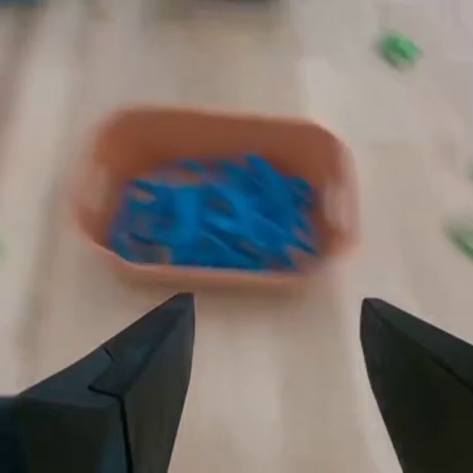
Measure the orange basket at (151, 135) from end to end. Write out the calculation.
Actual size ~ 15.8 cm
Edge pixels: (72, 187), (355, 212)
Size in pixels = sqrt((355 - 72)**2 + (212 - 187)**2) = 284 px
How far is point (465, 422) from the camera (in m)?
0.067
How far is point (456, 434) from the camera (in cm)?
6.9
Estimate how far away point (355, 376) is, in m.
0.251
